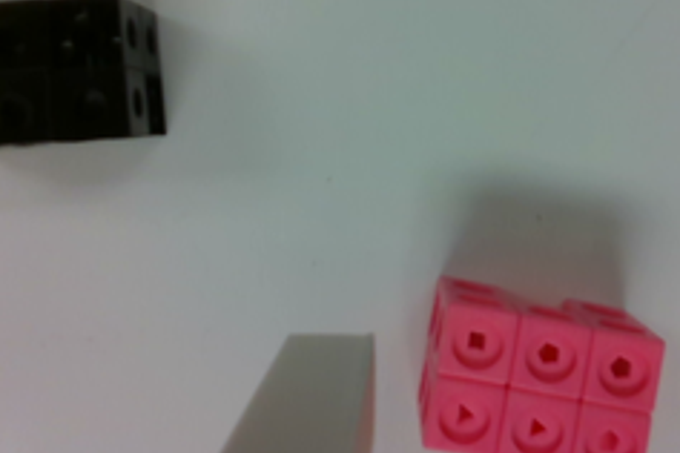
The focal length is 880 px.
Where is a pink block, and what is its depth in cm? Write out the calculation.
Position in the image: (537, 425)
Opposite edges: (502, 425), (576, 436)
Apparent size = √((576 − 502)² + (436 − 425)²) = 75 px
Real size ≈ 2.0 cm
Depth = focal length × real size ÷ apparent size = 880 × 2.0 ÷ 75 = 23.5 cm
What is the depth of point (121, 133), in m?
0.235
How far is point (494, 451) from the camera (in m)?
0.234
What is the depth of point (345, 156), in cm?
27.2
